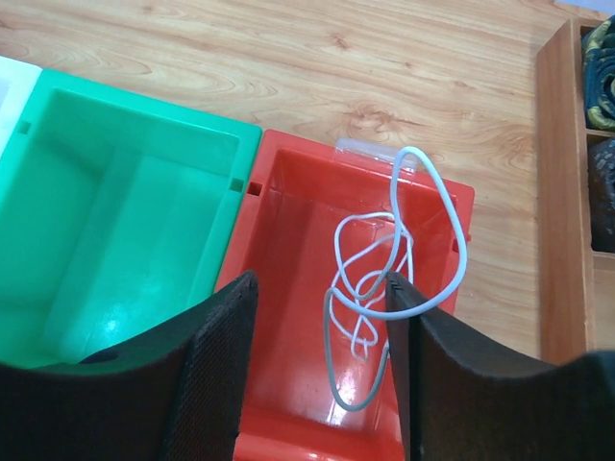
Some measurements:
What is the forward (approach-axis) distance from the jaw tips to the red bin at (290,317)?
About 51 millimetres.
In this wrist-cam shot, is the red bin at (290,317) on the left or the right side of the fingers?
Left.
